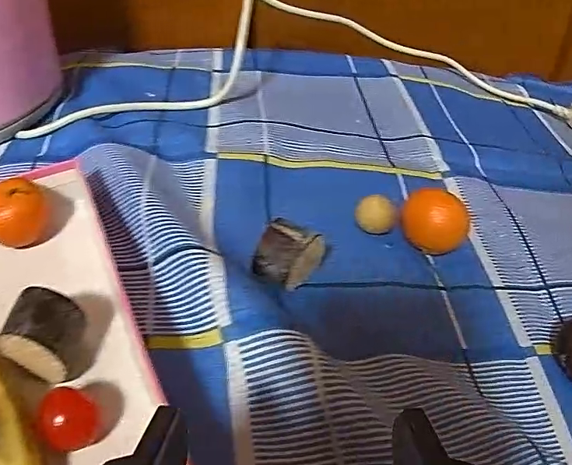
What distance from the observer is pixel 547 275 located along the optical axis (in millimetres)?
277

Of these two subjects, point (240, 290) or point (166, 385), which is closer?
point (166, 385)

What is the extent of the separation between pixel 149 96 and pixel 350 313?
0.855ft

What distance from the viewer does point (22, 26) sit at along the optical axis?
0.979ft

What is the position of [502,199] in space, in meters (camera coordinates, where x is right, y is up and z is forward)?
(0.161, 0.028, 0.332)

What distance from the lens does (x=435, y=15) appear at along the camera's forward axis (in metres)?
0.49

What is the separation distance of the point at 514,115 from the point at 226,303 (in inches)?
15.23

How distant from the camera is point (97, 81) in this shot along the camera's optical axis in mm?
395

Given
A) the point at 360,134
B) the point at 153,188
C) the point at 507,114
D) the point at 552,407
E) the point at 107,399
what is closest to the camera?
the point at 107,399

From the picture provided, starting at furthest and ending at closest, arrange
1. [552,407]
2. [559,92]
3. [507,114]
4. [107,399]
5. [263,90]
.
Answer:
[559,92], [507,114], [263,90], [552,407], [107,399]

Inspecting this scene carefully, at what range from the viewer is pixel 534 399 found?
208mm

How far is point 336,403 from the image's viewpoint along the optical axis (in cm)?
17.6

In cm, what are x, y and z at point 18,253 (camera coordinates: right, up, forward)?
(-15.3, -0.8, 24.3)

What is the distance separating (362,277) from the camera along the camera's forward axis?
0.847 feet

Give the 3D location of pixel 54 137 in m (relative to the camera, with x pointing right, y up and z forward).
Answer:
(-0.175, 0.076, 0.331)

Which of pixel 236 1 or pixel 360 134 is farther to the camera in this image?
pixel 236 1

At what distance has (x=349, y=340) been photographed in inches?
8.82

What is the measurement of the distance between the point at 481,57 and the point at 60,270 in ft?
1.70

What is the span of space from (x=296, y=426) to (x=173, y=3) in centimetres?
44.0

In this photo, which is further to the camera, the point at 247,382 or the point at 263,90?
the point at 263,90

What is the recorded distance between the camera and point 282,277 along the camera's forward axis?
0.23 m

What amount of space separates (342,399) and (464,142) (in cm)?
28.2

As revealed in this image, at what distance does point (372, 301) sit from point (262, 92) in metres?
0.23
